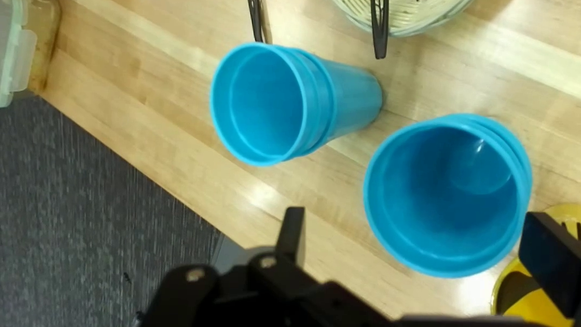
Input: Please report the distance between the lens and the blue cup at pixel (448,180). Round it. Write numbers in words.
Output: thirty-two centimetres
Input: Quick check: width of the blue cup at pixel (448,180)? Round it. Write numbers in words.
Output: eight centimetres
